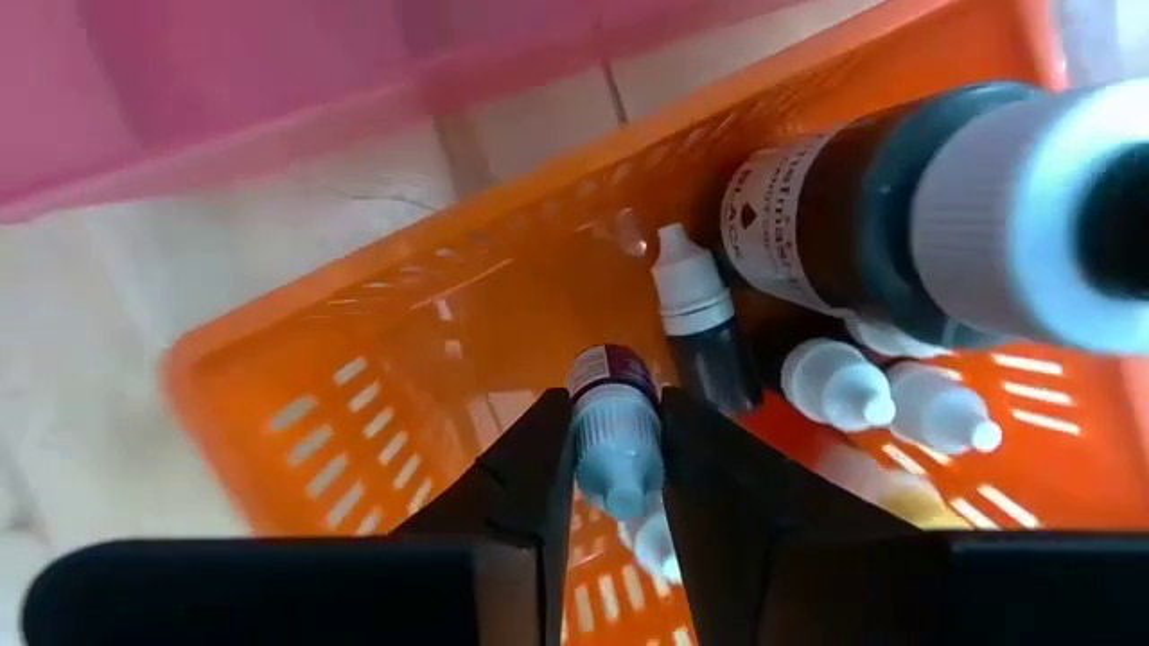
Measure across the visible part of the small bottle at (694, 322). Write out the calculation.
Physical size ~ 1.6 cm
Edge pixels: (667, 332), (734, 310)
Size in pixels = sqrt((734 - 667)**2 + (332 - 310)**2) = 71 px
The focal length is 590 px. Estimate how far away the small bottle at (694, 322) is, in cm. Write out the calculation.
Distance = focal length * physical size / size in pixels = 590 * 1.6 / 71 = 13.3 cm
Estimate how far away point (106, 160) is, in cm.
13.9
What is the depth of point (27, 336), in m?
0.145
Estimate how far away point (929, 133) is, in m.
0.070
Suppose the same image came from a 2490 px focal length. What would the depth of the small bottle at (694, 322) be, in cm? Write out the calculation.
Distance = focal length * physical size / size in pixels = 2490 * 1.6 / 71 = 56.1 cm
